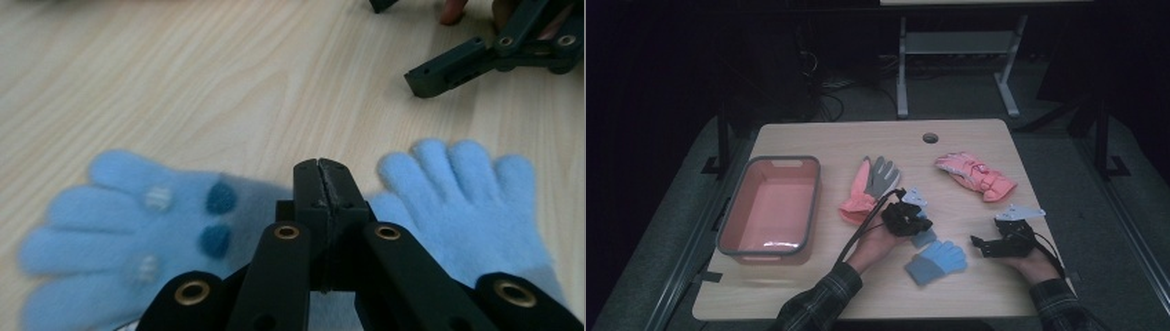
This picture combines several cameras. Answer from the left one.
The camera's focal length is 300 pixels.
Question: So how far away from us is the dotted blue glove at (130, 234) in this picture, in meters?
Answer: 0.12

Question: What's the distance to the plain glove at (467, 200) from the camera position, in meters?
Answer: 0.14

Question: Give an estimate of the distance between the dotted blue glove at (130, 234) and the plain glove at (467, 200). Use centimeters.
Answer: 15

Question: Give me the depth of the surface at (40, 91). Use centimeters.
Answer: 15

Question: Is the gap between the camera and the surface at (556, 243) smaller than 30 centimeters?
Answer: yes

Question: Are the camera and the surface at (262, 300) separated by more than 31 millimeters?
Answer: yes

